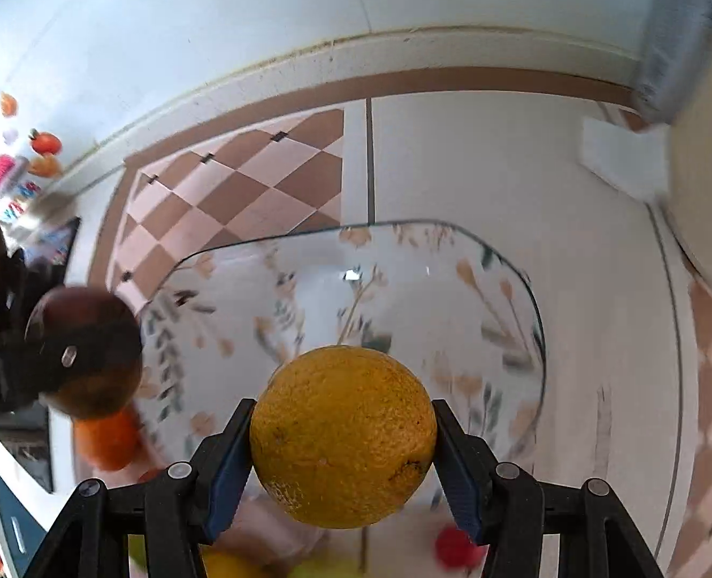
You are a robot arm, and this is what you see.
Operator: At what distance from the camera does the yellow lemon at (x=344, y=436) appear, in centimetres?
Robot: 7.5 cm or so.
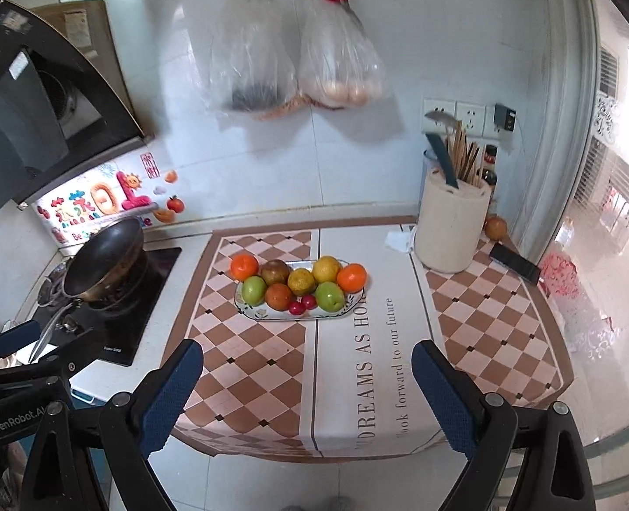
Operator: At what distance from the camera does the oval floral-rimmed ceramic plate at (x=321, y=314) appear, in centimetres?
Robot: 52.8 cm or so.
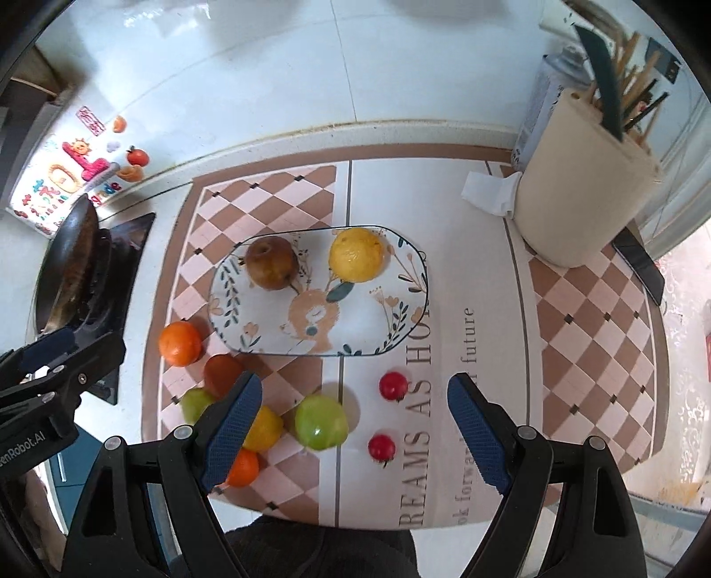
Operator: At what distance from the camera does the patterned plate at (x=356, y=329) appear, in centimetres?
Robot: 31.4 cm or so.
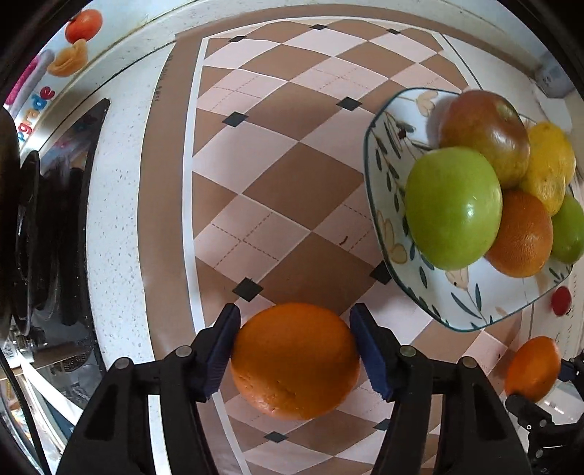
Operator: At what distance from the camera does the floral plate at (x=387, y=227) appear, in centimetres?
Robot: 10.4 cm or so.
